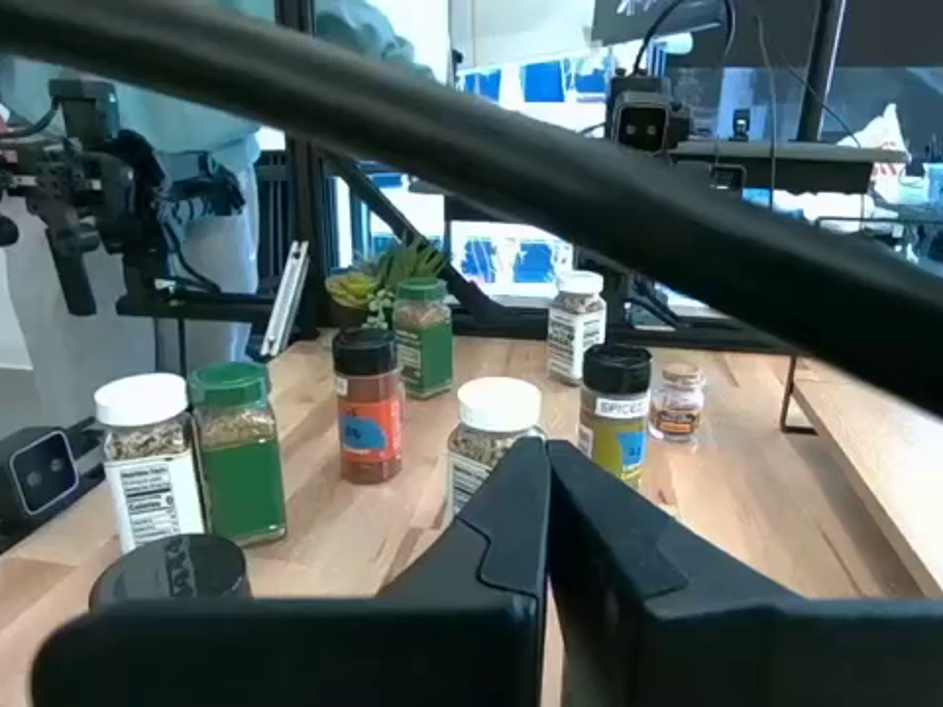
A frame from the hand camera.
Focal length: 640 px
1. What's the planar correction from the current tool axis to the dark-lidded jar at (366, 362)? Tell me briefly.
Move 92 mm to the left and 99 mm down.
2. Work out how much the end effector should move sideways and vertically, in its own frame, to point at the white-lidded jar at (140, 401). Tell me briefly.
It's 193 mm to the left and 83 mm down.
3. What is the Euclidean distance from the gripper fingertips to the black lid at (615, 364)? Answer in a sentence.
The black lid at (615, 364) sits 296 mm from the gripper's fingertips.
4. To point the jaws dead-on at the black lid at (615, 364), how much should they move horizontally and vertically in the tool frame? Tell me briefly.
Shift 69 mm to the right and 88 mm down.
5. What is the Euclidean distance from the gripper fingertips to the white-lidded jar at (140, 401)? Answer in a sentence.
The white-lidded jar at (140, 401) sits 295 mm from the gripper's fingertips.
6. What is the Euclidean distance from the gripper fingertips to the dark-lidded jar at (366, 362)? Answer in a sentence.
The dark-lidded jar at (366, 362) sits 332 mm from the gripper's fingertips.
